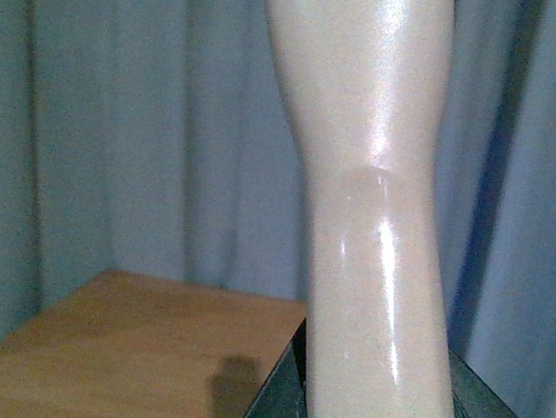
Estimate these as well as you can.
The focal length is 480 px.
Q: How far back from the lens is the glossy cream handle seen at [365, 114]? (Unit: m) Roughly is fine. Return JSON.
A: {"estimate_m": 0.08}
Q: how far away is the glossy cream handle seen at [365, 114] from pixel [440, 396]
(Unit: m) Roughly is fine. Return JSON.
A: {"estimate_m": 0.05}
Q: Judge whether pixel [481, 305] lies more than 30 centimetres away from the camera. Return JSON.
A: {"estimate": true}
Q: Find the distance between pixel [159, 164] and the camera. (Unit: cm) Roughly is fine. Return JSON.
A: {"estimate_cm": 73}
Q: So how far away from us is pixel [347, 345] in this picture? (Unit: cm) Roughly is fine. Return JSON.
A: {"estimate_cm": 7}
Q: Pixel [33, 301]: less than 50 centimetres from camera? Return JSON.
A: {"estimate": false}
